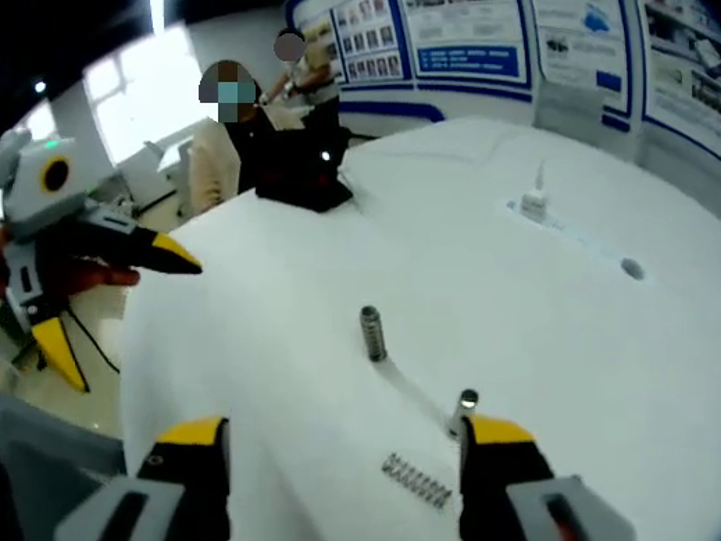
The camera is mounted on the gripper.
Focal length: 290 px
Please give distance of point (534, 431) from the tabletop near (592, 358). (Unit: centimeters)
9.5
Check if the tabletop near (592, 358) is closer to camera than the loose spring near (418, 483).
No
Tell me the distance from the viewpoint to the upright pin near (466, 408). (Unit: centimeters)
14.3
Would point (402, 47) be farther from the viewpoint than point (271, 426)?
Yes
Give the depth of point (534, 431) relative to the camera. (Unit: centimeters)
16.2
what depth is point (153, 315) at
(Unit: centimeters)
33.6
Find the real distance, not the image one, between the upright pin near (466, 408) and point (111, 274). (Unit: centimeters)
27.7
